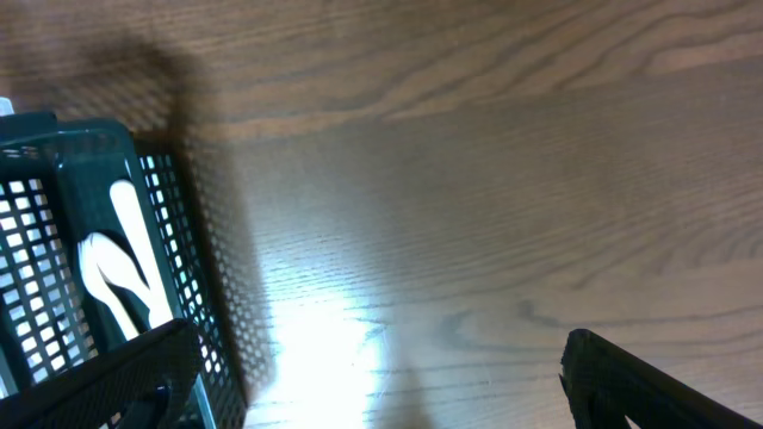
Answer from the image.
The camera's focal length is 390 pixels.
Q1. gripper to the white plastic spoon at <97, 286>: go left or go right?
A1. Left

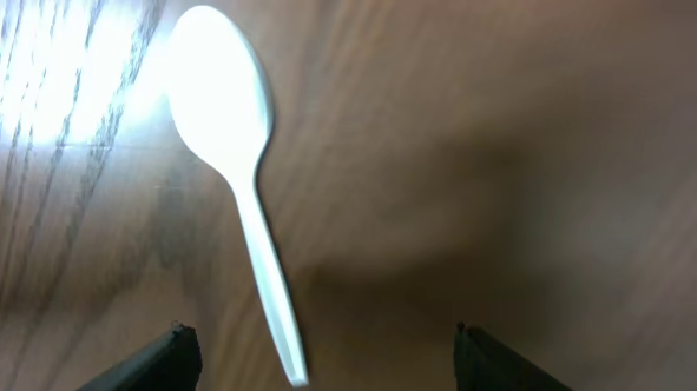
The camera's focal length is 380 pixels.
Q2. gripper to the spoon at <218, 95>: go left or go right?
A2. Left

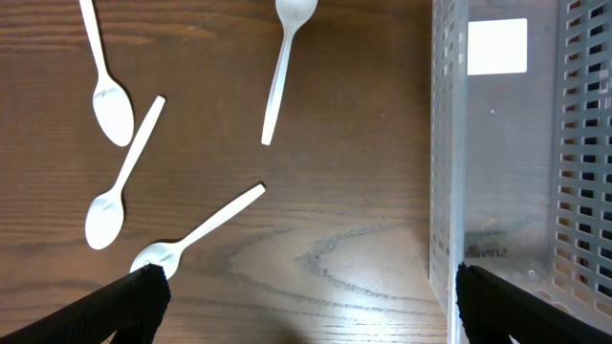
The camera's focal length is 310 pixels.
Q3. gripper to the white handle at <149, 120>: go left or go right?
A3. Left

